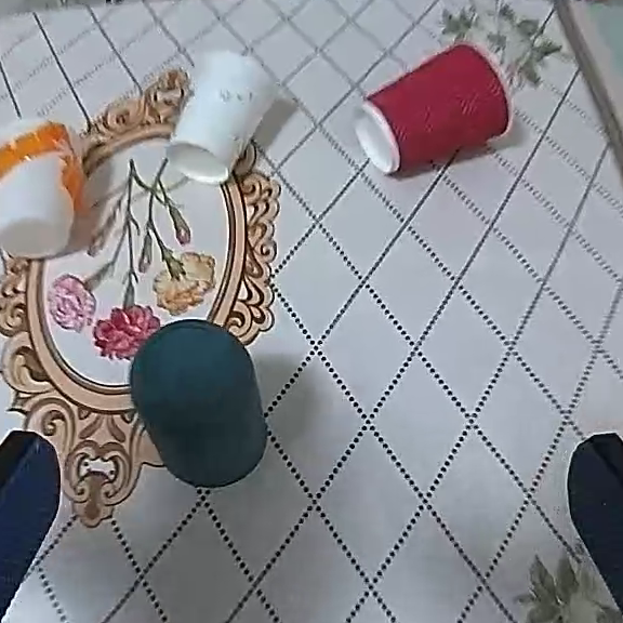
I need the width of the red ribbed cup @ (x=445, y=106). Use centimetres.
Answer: 7.9 cm or so.
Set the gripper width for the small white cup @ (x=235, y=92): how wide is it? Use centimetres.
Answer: Probably around 6.6 cm.
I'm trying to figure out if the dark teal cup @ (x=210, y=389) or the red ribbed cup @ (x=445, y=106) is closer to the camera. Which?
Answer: The dark teal cup is closer.
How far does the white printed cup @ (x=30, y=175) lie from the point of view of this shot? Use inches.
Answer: 20.1 in from the camera.
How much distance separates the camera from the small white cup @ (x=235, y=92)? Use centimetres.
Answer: The depth is 56.2 cm.
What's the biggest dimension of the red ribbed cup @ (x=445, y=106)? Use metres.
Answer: It's about 0.139 m long.
